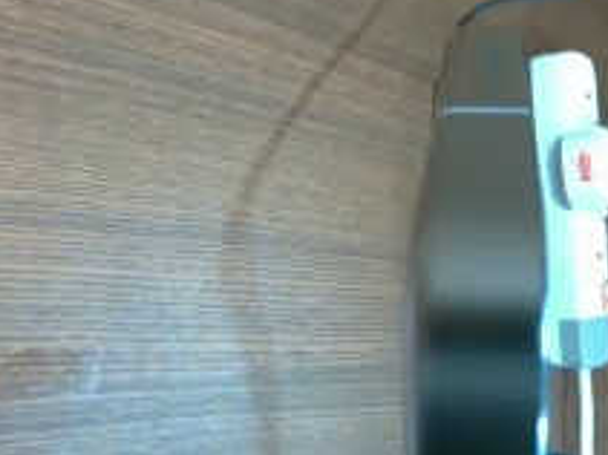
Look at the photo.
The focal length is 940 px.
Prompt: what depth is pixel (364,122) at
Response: 18.3 in

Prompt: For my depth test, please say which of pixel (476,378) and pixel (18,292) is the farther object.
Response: Pixel (18,292)

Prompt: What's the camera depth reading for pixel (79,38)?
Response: 13.9 in

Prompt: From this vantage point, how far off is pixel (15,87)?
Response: 13.1 in

